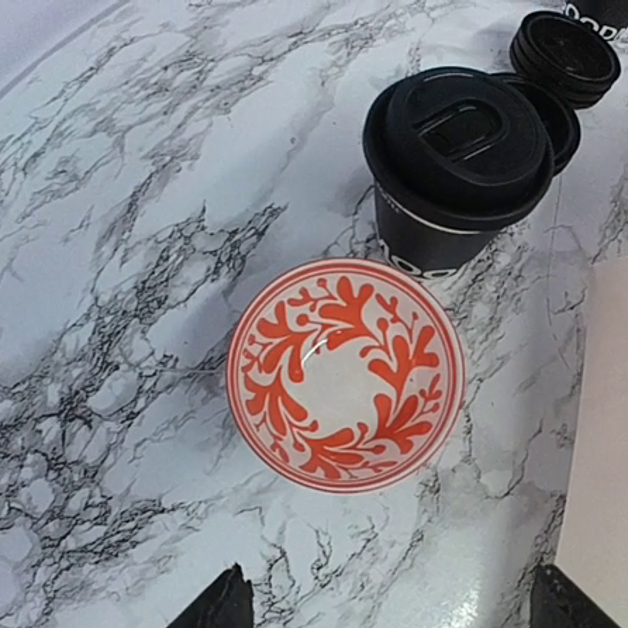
> Give your best guess for how wide the red bowl is.
11.5 cm
> How far are the table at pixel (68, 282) and the red bowl at pixel (345, 373) from each other?
20.8 cm
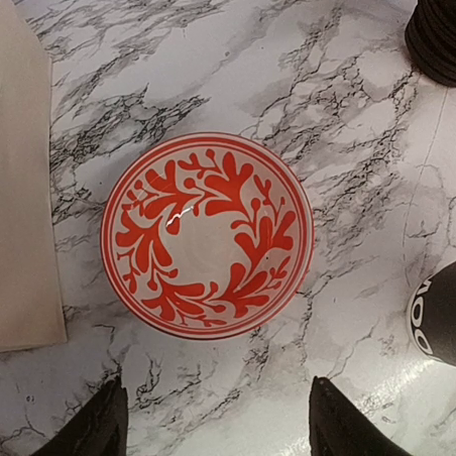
> Give your best guess for how wide the red patterned bowl is.
11.5 cm
